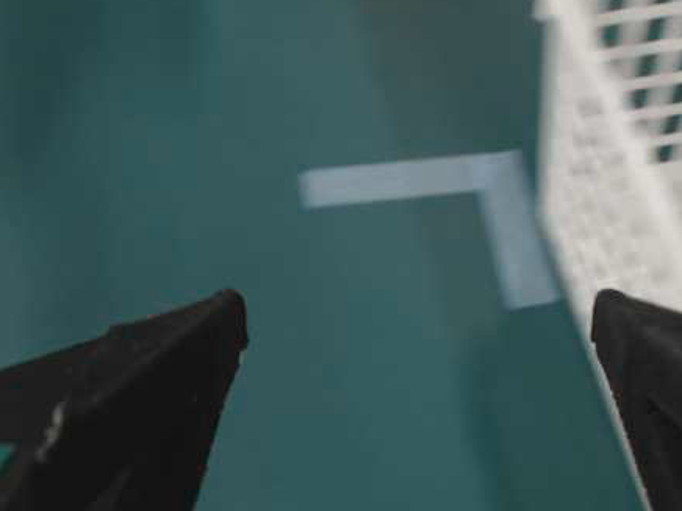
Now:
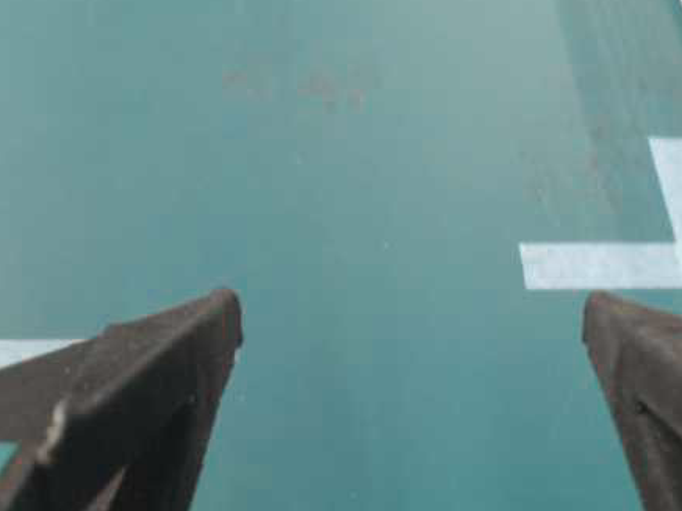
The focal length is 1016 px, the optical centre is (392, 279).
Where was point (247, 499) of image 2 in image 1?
out of view
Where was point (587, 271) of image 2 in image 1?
out of view
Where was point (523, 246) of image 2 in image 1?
out of view
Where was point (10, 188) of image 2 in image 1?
out of view
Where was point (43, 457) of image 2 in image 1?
on the gripper
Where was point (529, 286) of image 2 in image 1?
out of view
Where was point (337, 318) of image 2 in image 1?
out of view
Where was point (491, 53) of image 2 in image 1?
out of view
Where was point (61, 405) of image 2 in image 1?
on the gripper
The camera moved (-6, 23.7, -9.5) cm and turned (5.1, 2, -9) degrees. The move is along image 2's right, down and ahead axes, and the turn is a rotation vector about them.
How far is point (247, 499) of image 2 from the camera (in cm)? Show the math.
In image 1: out of view, so can't triangulate
Estimated depth ≈ 26.3 cm
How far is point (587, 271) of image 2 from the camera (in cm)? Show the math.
In image 1: out of view, so can't triangulate
Estimated depth ≈ 32.4 cm
